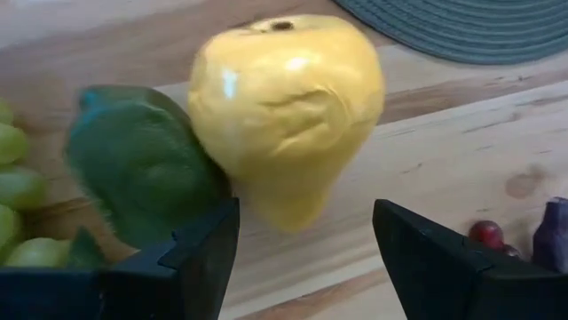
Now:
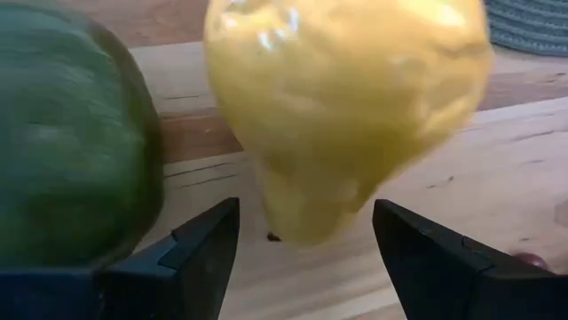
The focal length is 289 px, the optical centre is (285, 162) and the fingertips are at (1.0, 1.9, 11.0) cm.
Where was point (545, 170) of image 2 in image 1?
[495, 153]
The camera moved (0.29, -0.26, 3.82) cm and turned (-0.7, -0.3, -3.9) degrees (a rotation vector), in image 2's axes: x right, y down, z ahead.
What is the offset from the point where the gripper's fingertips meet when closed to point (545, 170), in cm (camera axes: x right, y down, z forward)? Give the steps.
Match in image 1: (495, 153)
Lens distortion: small
Corrected for the turn = (495, 153) rotated by (0.7, 0.3, 3.9) degrees = (498, 164)
Shift in x = 498 - 545 = -47 px
Pixels from centre = 498 - 285 = 213 px
Depth = (focal length * move right - pixels from centre * move ahead) / shift = (289 * 0.29 - 213 * 3.82) / (-47) = (83.81 - 813.66) / (-47) = -729.85 / (-47) = 15.5 cm
Right of the camera ~ 14.2 cm
Down from the camera ~ 0.4 cm
From the fingertips = (right, down, depth) - fingertips = (14.2, 0.4, 15.5) - (1.0, 1.9, 11.0) = (13.2, -1.5, 4.5) cm
Would the fingertips close on that exact spot? no
